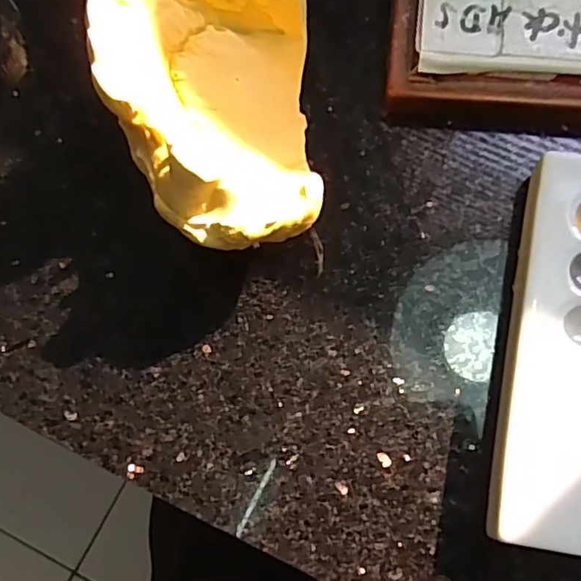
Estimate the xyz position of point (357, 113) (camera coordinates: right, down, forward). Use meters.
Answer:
(0.018, -0.047, 0.164)

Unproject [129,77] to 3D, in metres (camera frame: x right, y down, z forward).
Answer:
(-0.035, -0.046, 0.136)

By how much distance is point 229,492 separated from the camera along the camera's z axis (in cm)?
13.6

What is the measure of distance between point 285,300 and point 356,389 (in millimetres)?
29

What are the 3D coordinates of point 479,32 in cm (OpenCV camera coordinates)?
(4.8, -6.4, 15.3)

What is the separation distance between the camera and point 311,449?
139 mm

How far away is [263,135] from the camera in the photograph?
14.9cm

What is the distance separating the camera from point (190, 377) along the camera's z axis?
5.72 inches

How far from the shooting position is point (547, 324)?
133 mm

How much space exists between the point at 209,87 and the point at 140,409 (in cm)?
8.0

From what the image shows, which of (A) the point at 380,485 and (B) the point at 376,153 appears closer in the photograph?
(A) the point at 380,485

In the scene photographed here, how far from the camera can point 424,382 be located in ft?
0.466

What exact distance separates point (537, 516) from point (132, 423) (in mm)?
96

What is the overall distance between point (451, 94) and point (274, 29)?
0.158 feet

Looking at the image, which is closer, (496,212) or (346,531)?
(346,531)

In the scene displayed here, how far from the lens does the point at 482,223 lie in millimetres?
153

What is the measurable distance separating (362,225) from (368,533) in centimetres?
7.7

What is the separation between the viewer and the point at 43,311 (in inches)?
5.98

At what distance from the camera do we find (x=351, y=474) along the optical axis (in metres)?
0.136

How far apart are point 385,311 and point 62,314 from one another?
0.271 ft
